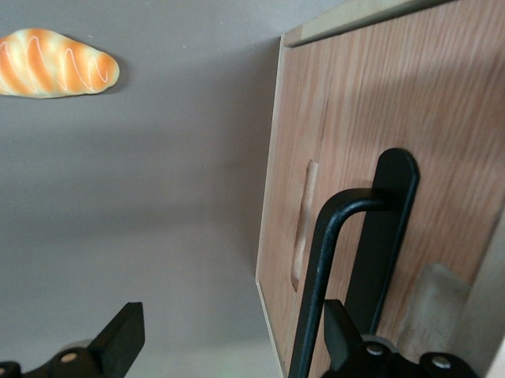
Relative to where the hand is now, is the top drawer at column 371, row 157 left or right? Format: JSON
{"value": "right"}
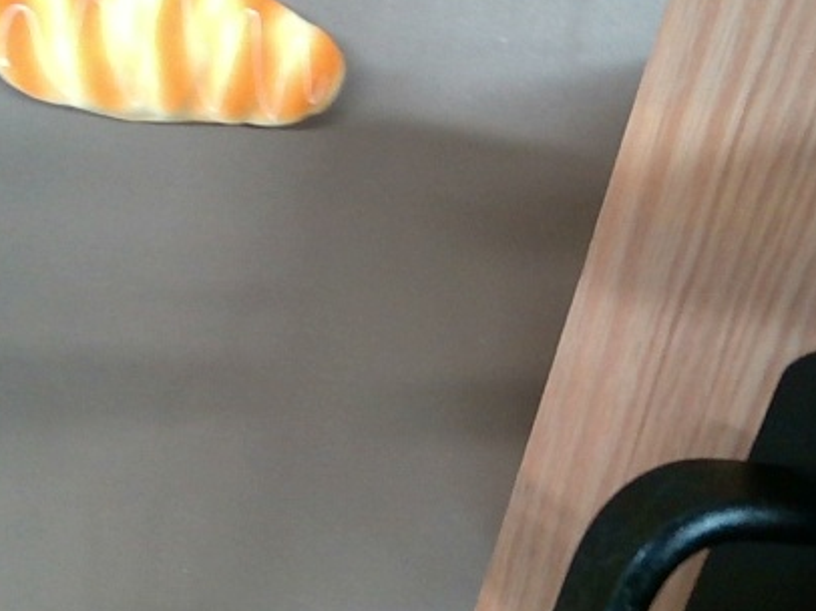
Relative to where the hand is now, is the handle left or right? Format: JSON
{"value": "right"}
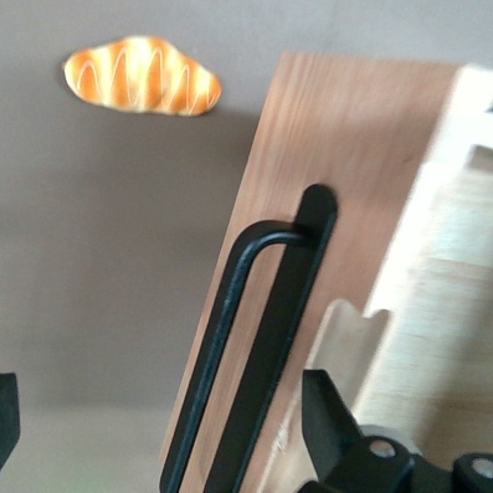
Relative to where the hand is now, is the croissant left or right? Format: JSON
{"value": "left"}
